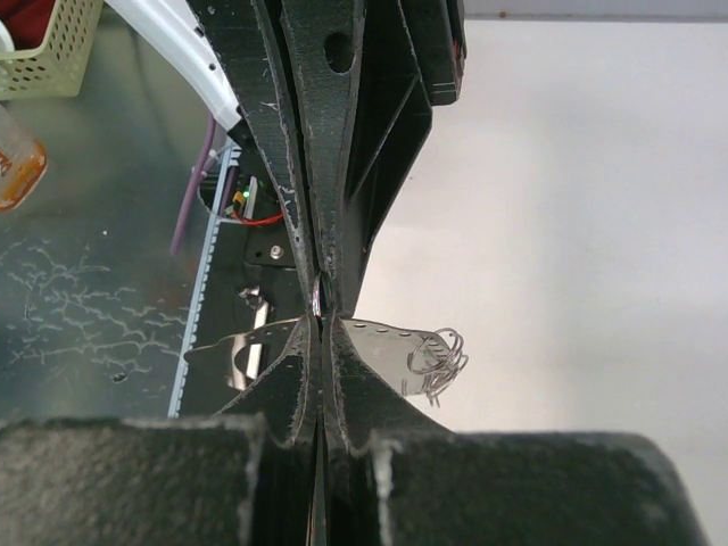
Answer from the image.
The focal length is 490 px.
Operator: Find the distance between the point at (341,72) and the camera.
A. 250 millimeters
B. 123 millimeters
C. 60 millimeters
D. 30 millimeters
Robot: B.
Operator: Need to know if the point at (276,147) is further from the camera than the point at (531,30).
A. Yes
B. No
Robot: B.
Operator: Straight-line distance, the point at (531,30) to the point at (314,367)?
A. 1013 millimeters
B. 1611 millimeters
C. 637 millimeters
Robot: C.
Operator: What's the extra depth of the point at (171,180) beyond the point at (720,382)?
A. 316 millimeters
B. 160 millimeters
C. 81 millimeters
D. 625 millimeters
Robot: C.
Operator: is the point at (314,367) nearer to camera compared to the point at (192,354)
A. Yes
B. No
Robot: A.
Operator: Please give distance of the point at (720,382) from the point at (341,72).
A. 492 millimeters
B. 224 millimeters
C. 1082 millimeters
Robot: A.
